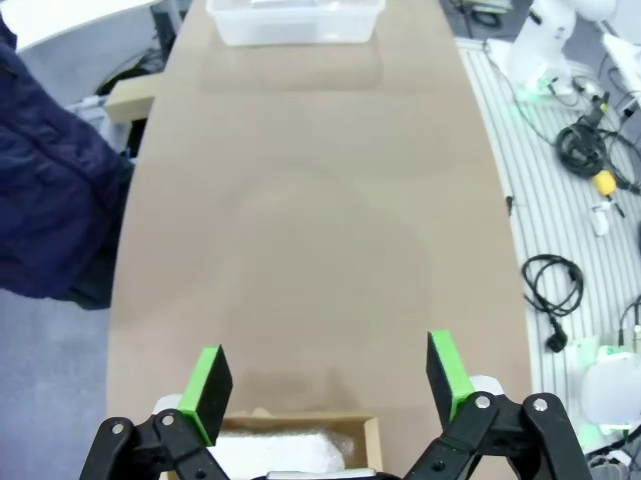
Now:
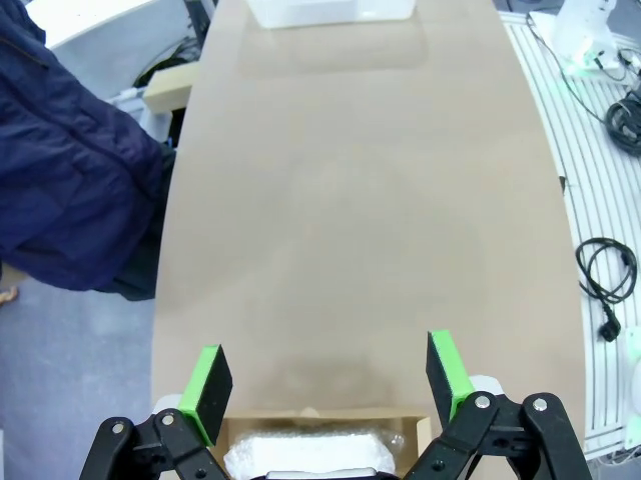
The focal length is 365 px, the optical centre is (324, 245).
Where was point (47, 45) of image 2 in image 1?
[17, 51]
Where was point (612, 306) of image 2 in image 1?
[559, 319]
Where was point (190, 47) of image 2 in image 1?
[154, 58]
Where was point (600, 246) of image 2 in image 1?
[547, 262]
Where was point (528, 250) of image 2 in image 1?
[472, 264]
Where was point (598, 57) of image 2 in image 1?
[551, 83]
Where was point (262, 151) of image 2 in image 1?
[220, 165]
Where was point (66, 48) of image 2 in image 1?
[33, 53]
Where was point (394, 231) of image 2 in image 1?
[343, 245]
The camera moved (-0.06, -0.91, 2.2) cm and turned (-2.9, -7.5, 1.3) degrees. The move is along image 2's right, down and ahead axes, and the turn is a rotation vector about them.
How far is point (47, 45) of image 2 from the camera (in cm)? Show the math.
Same point in image 1: (17, 51)
Lens distortion: too large to triangulate
Estimated depth ≈ 77.5 cm
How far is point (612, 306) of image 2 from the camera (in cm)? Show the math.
Same point in image 1: (559, 319)
Lens distortion: too large to triangulate
Estimated depth ≈ 51.7 cm
